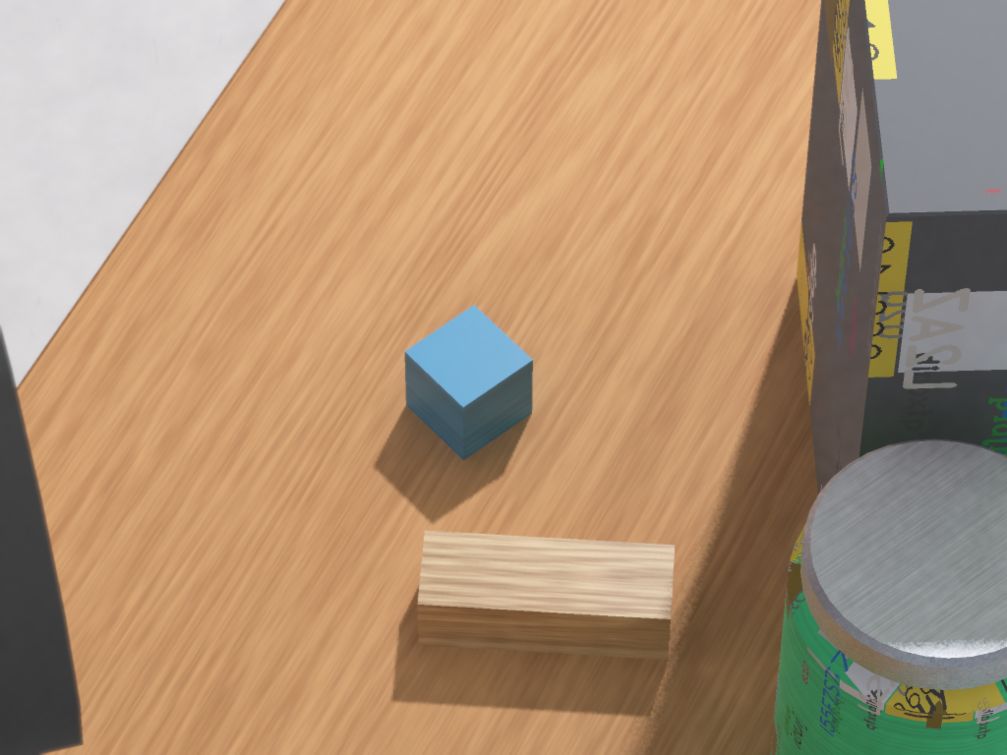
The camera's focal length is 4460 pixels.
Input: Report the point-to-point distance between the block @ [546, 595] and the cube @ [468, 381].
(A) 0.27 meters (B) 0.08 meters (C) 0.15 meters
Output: (B) 0.08 meters
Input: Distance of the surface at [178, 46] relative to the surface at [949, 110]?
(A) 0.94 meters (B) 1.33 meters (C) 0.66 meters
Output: (B) 1.33 meters
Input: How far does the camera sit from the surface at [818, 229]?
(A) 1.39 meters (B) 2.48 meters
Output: (A) 1.39 meters
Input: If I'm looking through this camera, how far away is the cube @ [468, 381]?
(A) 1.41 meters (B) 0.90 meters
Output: (A) 1.41 meters
